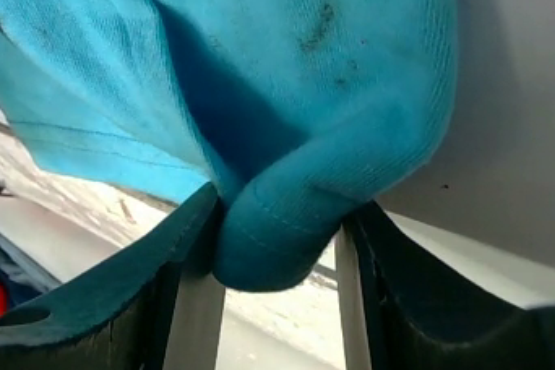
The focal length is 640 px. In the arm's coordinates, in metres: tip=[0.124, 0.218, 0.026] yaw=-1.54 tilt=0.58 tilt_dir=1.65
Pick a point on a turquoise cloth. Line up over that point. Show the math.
Turquoise cloth: pixel (288, 202)
Spot straight below the gripper: (310, 155)
Error right in the picture ≈ 0.011 m, after correcting for the viewing angle (in raw pixels, the point is left of the landing spot)
Error up in the picture ≈ 0.021 m, after correcting for the viewing angle (in raw pixels, the point is below the landing spot)
Picture right, in the arm's axes = (cos(yaw), sin(yaw)) = (cos(-1.54), sin(-1.54)) = (0.031, -1.000)
Picture up, in the arm's axes = (-sin(yaw), cos(yaw)) = (1.000, 0.031)
Move = error right × picture right + error up × picture up = 0.011 × (0.031, -1.000) + 0.021 × (1.000, 0.031) = (0.021, -0.010) m
New position = tip + move = (0.124, 0.218) + (0.021, -0.010) = (0.145, 0.208) m
Distance to move = √(0.021² + (-0.010)²) = 0.023 m
Lined up before moving (within 0.02 m)? 0.023 ≥ 0.02, so no
